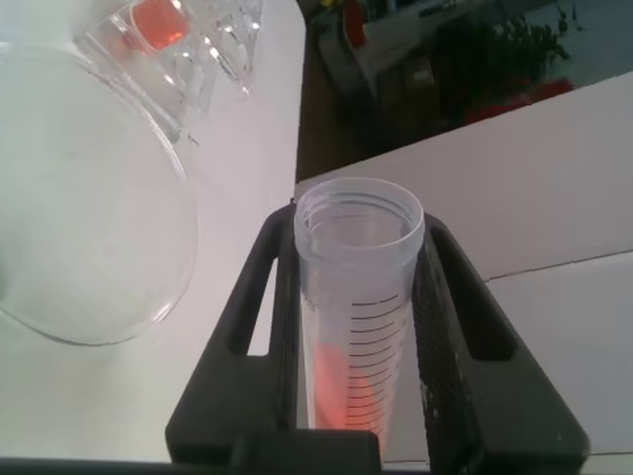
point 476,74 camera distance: 278.8 centimetres
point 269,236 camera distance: 11.8 centimetres
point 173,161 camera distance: 13.9 centimetres
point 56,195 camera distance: 16.2 centimetres
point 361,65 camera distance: 278.5 centimetres
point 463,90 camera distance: 281.9 centimetres
